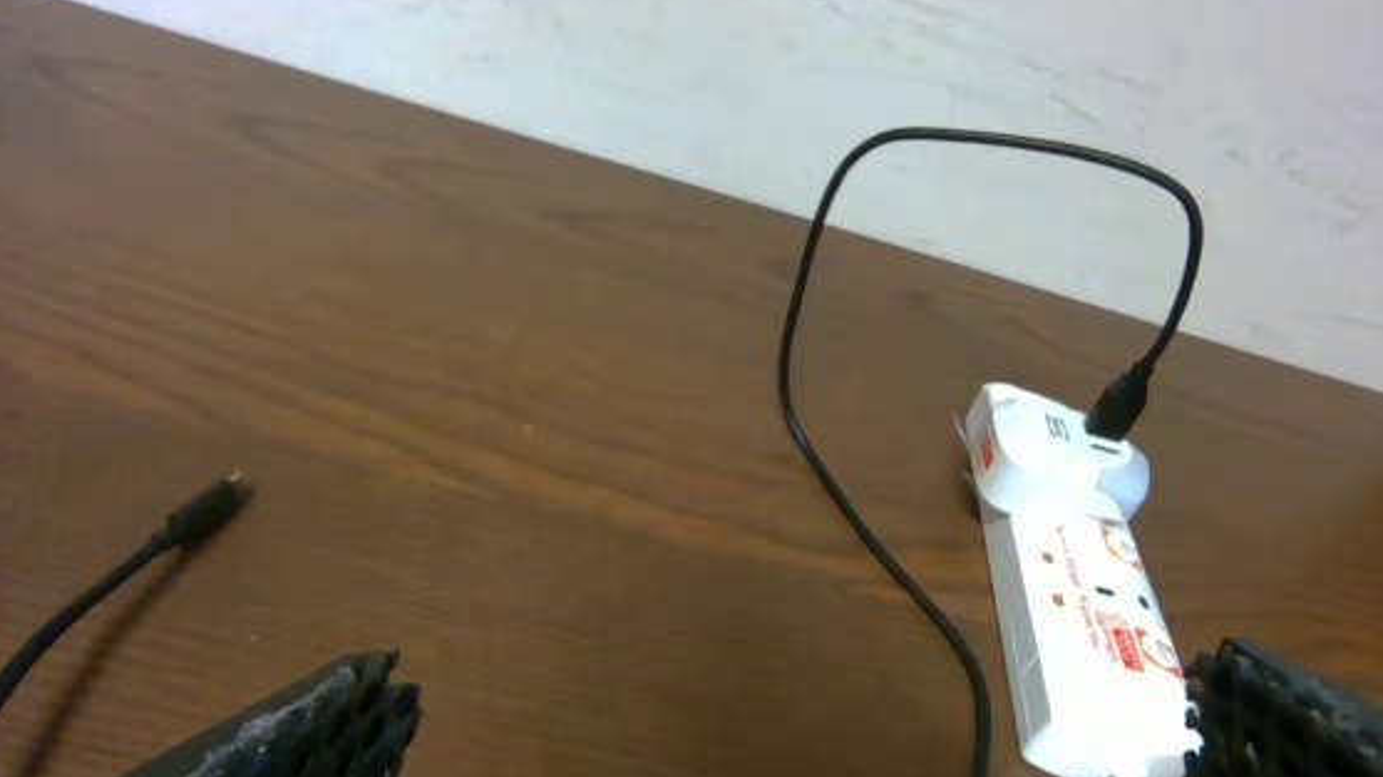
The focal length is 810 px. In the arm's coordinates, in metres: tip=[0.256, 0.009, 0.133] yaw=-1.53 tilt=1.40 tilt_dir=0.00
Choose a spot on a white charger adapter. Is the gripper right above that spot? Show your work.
White charger adapter: at (1061, 480)
Spot straight below the gripper: below the image
Gap right in the image ≈ 0.137 m
Gap up in the image ≈ 0.197 m
Image right, in the arm's axes = (cos(yaw), sin(yaw)) = (cos(-1.53), sin(-1.53)) = (0.041, -0.999)
Image up, in the arm's axes = (-sin(yaw), cos(yaw)) = (0.999, 0.041)
Move = gap right × image right + gap up × image up = 0.137 × (0.041, -0.999) + 0.197 × (0.999, 0.041) = (0.202, -0.129) m
Target = tip + move = (0.256, 0.009) + (0.202, -0.129) = (0.458, -0.120) m
Distance to move = √(0.202² + (-0.129)²) = 0.240 m
Lined up (within 0.02 m)? 0.240 ≥ 0.02, so no
